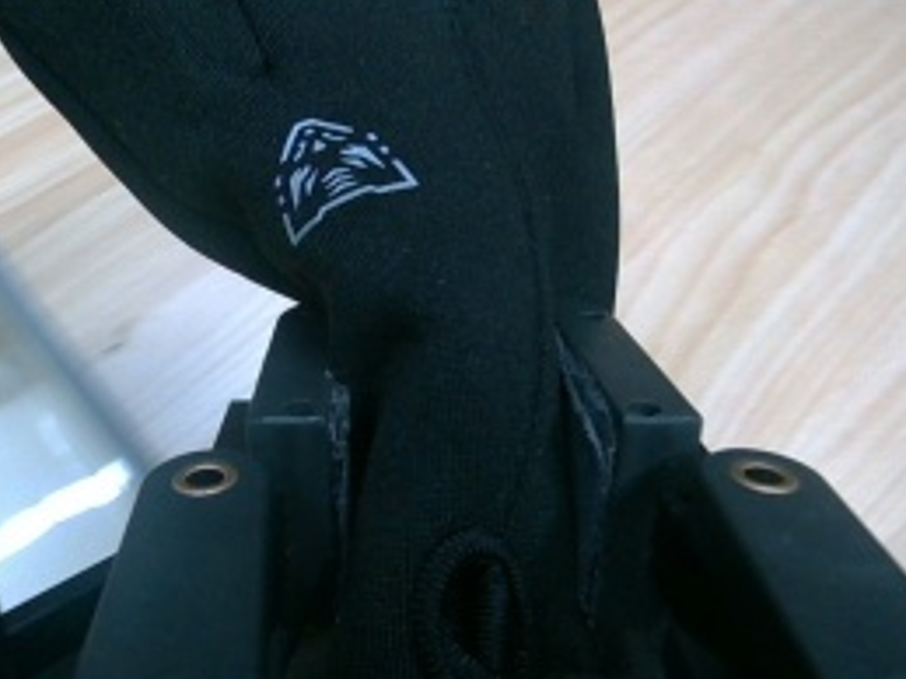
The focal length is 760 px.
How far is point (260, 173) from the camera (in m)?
0.095
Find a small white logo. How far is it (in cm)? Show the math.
Pixel: (341, 166)
Edge pixels: (279, 192), (379, 143)
Size in the image = √((379 − 279)² + (192 − 143)²) = 111 px
Physical size ≈ 1.4 cm
Distance from the camera = focal length × physical size ÷ size in the image = 760 × 1.4 ÷ 111 = 9.6 cm
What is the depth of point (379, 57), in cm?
9.5
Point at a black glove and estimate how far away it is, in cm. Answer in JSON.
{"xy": [341, 103], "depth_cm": 9.4}
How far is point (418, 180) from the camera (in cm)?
9.3
